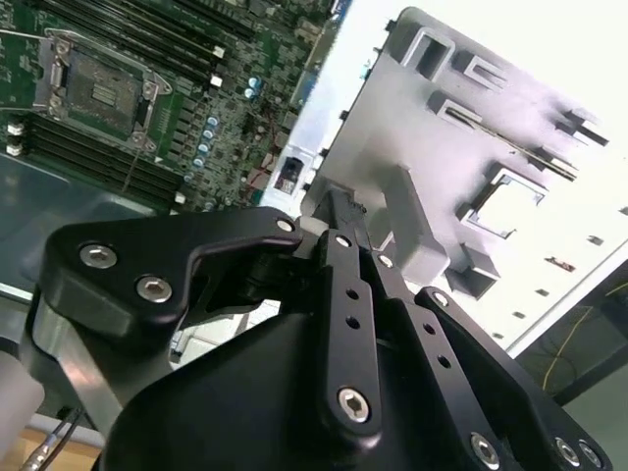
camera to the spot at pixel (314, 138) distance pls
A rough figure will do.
19 cm.
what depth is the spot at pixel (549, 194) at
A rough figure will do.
36 cm.
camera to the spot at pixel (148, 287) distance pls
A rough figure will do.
7 cm.
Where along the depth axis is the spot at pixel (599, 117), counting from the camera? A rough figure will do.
33 cm.
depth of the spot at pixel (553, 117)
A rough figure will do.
34 cm.
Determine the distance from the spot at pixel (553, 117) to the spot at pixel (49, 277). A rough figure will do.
39 cm.
